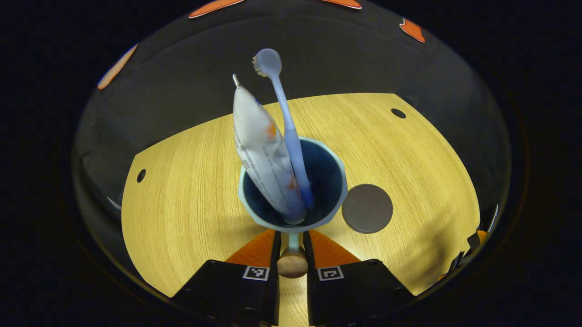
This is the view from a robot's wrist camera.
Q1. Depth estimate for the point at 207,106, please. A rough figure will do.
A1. 30 centimeters

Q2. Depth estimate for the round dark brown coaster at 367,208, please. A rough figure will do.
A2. 23 centimeters

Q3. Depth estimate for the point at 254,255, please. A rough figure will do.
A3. 8 centimeters

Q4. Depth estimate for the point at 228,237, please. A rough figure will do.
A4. 22 centimeters

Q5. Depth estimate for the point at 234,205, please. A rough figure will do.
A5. 26 centimeters

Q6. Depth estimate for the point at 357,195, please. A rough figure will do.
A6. 24 centimeters

